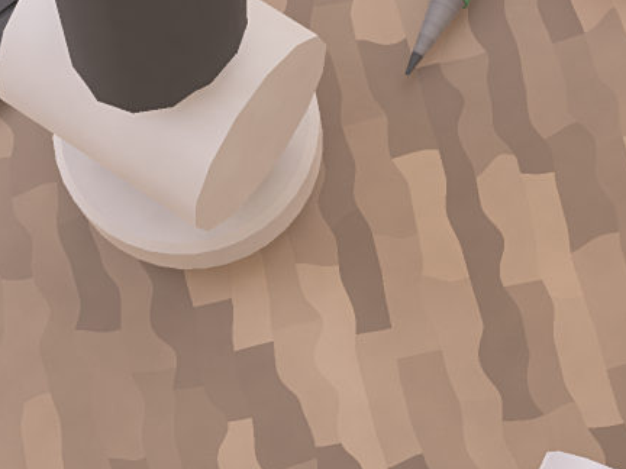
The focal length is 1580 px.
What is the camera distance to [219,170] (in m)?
0.590

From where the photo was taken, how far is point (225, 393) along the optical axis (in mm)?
686

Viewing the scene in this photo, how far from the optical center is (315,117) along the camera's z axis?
68.1 cm

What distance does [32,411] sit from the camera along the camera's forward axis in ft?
2.260

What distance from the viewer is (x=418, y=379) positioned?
0.682 meters

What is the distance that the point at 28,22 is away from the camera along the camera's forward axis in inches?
23.26

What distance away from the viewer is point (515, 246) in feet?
2.279
